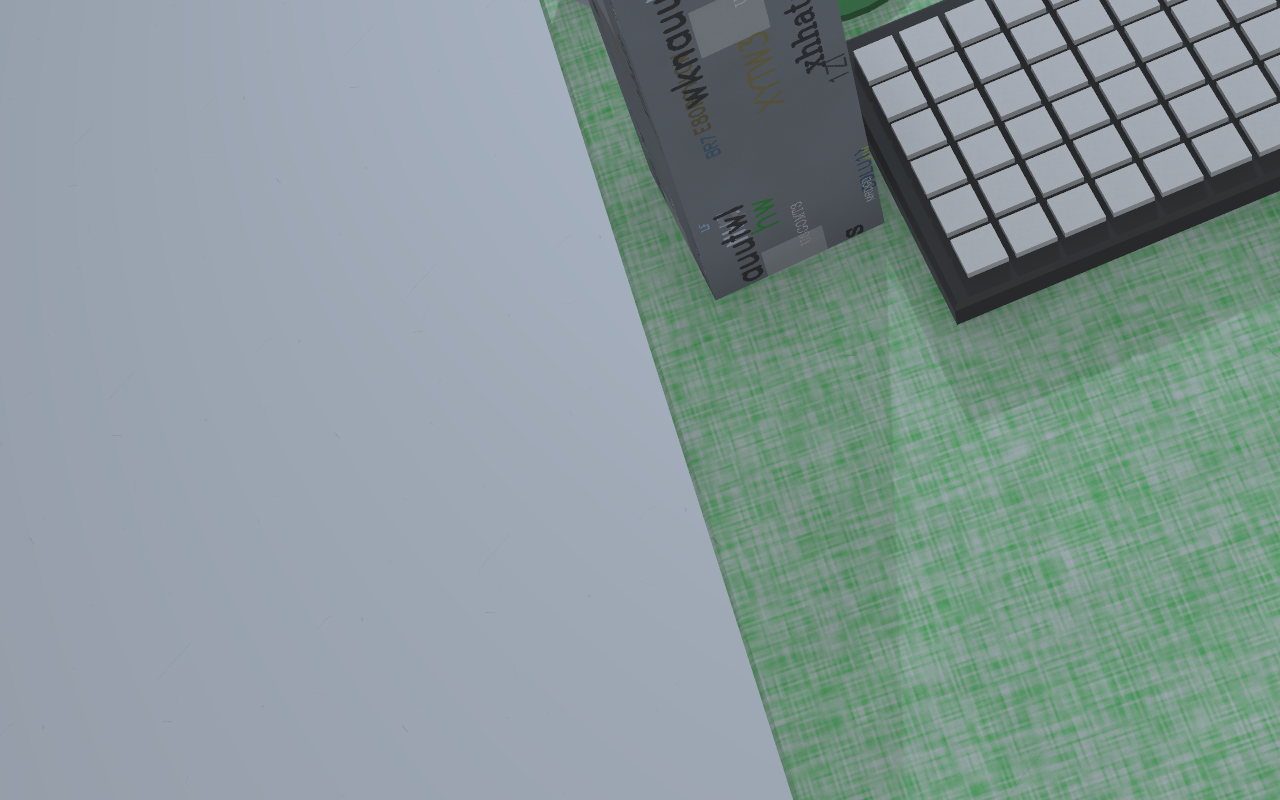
Does the camera see the spot at (676, 598) from a shorter distance than the spot at (811, 192)?
No

What is the depth value of the spot at (986, 189)? Tell me briefly.
The range from the camera to the spot at (986, 189) is 875 mm.

Give me the range from the camera to the spot at (680, 171). Tell me briefly.
The distance between the lens and the spot at (680, 171) is 820 mm.

How far away from the viewer does the spot at (836, 219) sit? Tell me briefly.
The camera is separated from the spot at (836, 219) by 882 mm.

Tell me how far into the scene the spot at (966, 77) sits, measured from the camera. Tell me briefly.
From the lens, the spot at (966, 77) is about 899 mm away.

